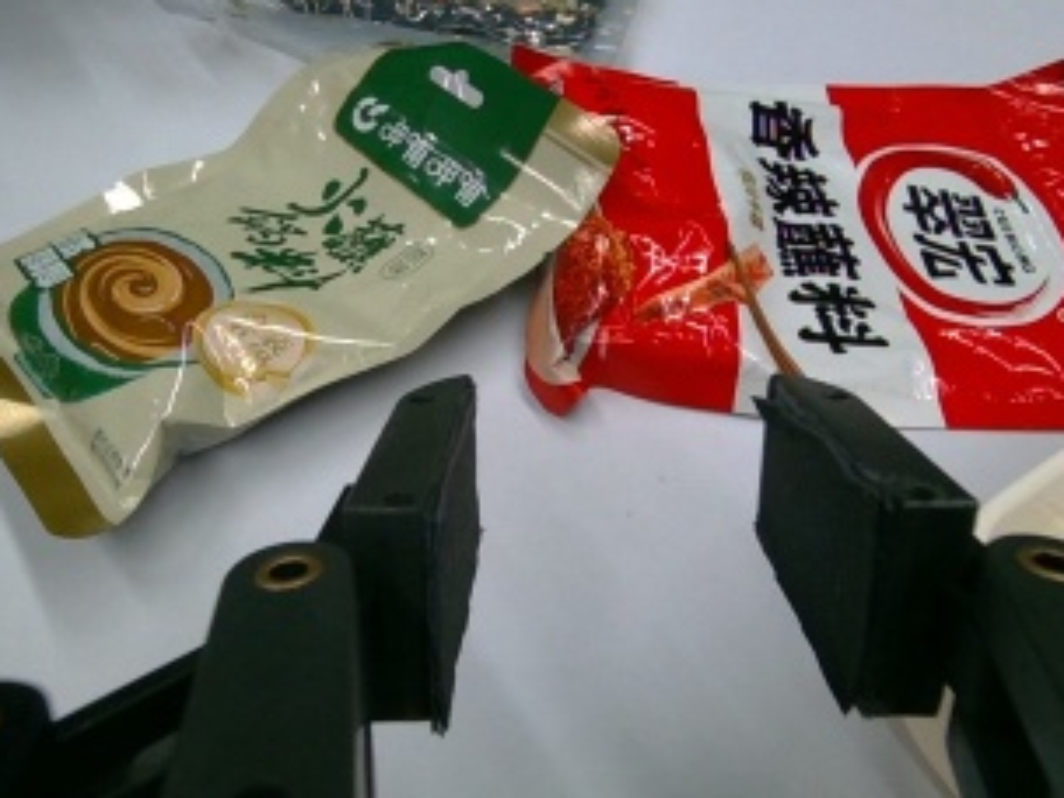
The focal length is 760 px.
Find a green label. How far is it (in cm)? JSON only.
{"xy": [446, 113], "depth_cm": 23.8}
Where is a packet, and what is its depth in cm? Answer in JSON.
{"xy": [271, 264], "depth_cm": 21.8}
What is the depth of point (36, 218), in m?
0.25
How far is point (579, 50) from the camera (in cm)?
29.8
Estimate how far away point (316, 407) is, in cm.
20.4
